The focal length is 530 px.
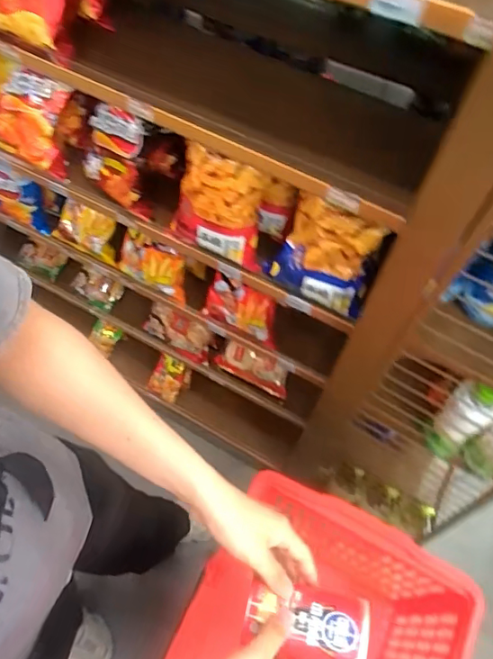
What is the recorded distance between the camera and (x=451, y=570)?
0.680 metres

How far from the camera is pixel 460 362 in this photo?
0.659 metres

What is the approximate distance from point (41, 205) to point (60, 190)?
0.238 m

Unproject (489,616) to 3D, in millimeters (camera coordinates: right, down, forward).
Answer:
(662, 779, 1534)

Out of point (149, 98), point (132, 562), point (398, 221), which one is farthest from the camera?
point (132, 562)

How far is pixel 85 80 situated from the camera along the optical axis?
73.3cm

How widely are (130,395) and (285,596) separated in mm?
248

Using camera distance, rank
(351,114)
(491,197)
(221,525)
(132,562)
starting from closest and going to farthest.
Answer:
(491,197), (221,525), (351,114), (132,562)

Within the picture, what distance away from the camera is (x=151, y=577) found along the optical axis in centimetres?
147.4

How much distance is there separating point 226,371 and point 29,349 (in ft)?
2.871

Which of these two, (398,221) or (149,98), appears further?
(149,98)

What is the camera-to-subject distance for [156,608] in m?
1.421

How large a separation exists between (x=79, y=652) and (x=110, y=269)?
988 mm

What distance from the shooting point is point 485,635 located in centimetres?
153.7

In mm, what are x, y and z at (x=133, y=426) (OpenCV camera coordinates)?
(-105, 89, 489)

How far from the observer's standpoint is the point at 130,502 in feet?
3.481

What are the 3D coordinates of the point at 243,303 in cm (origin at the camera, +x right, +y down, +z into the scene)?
(-0.7, -5.0, 100.2)

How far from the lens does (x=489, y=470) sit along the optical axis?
83.1 centimetres

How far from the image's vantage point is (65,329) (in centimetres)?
48.3

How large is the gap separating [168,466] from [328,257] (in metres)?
0.403

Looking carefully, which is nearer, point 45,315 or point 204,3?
point 45,315

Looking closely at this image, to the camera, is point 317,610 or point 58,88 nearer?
point 317,610

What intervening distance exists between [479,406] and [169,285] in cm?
60.7
